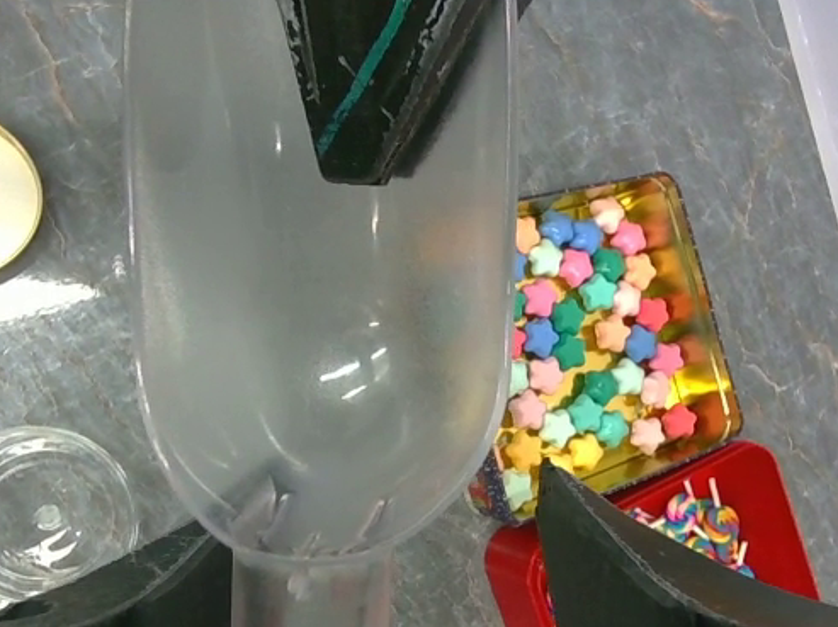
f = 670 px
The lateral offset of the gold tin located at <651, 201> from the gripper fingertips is 6in right.
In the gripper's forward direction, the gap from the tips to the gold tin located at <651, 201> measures 11in.
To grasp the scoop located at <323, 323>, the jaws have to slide left.
